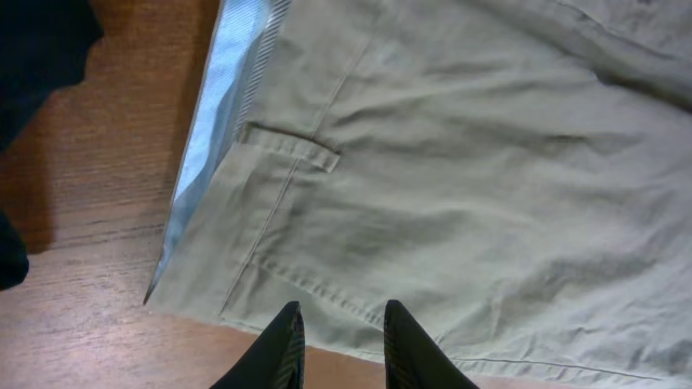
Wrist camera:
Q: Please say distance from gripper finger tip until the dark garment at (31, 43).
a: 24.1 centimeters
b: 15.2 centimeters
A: b
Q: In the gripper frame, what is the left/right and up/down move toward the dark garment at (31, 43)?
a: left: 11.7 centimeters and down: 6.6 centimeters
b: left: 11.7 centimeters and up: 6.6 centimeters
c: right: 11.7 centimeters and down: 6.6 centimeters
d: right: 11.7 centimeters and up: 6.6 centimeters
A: b
